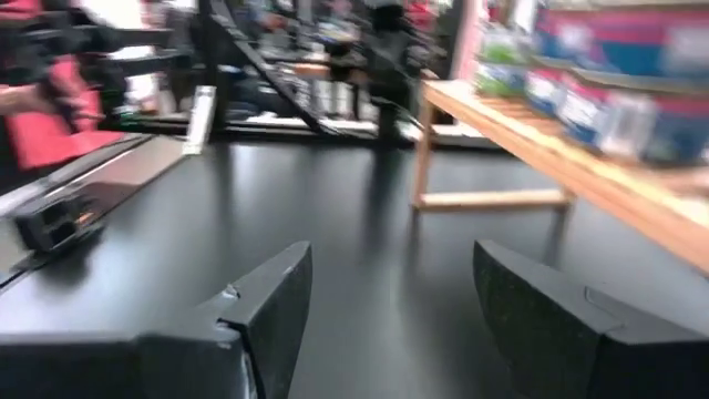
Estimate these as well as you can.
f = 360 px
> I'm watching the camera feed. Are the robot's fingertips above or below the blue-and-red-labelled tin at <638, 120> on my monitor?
Below.
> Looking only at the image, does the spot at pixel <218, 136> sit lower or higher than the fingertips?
Higher.
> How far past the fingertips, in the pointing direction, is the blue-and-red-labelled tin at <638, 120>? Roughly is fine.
11 centimetres.
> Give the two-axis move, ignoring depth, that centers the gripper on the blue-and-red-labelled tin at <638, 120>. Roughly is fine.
Right: 15 centimetres and up: 3 centimetres.
